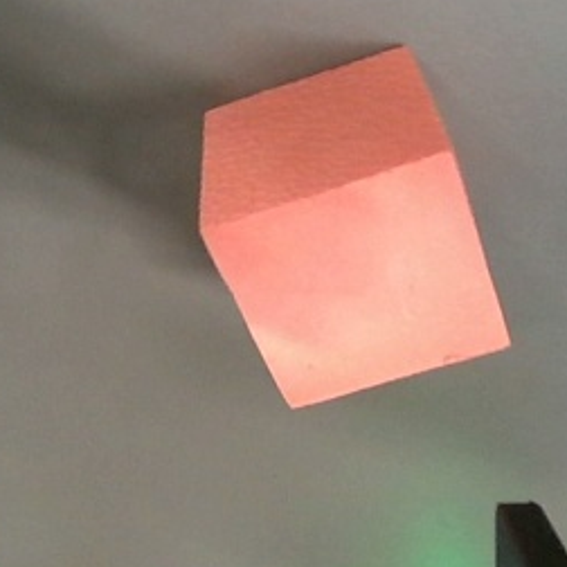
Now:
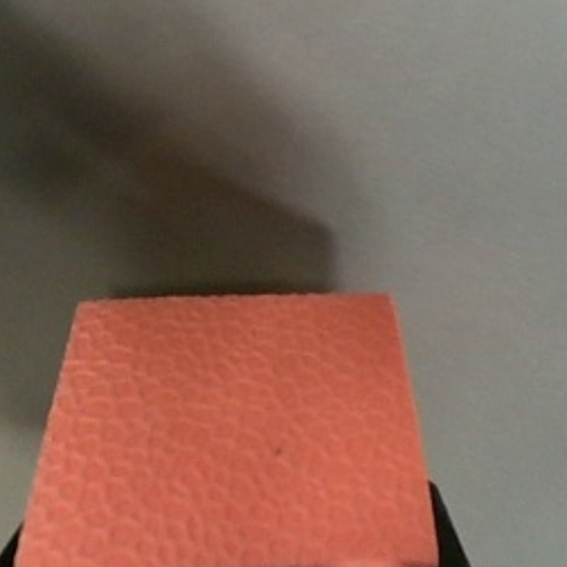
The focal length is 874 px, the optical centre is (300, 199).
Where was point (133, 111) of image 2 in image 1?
out of view
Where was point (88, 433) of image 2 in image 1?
[252, 185]
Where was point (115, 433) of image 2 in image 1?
[269, 180]
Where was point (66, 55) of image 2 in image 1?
out of view
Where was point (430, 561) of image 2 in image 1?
on the gripper
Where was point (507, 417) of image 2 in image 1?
out of view
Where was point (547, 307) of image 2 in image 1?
out of view
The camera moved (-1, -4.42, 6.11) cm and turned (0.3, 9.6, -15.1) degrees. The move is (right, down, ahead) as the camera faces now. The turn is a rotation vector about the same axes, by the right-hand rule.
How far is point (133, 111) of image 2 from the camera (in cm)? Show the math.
Same point in image 1: out of view, so can't triangulate
Depth: about 15.7 cm
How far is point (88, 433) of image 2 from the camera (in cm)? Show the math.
Same point in image 1: (252, 185)
Lens distortion: small
Corrected for the turn = (252, 185) rotated by (-0.3, -9.6, 15.1) degrees = (109, 157)
Parallax in y = 157 - 433 = -276 px
Pixels from centre = 157 - 199 = -42 px
Depth = (focal length * move down - pixels from centre * move ahead) / parallax = (874 * (-4.42) - (-42) * 6.11) / (-276) = (-3863.08 - (-256.62)) / (-276) = -3606.46 / (-276) = 13.1 cm
